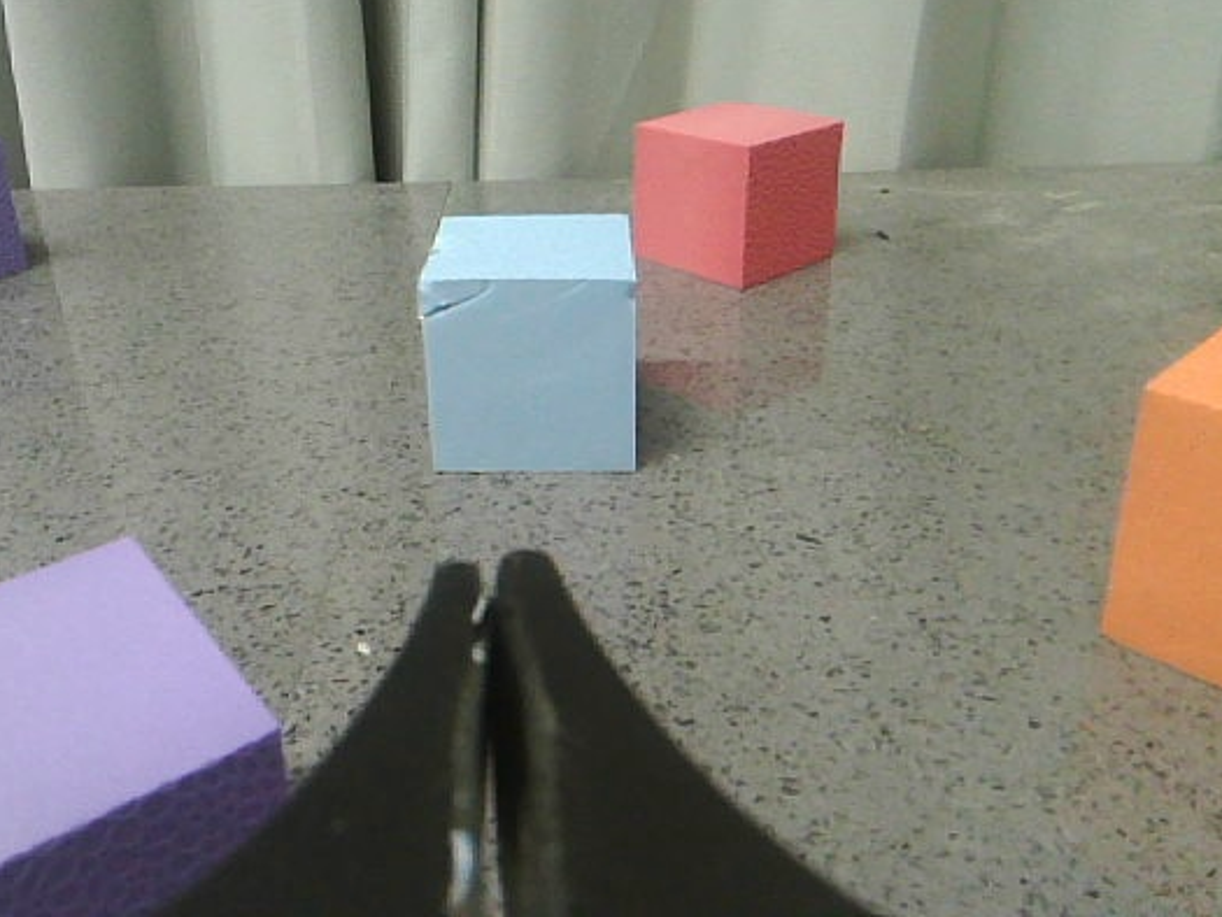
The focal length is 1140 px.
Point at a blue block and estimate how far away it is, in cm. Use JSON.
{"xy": [527, 294], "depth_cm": 31.7}
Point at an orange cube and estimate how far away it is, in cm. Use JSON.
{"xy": [1174, 608], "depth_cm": 24.4}
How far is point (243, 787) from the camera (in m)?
0.15
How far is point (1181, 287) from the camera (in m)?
0.45
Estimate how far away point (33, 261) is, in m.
0.53
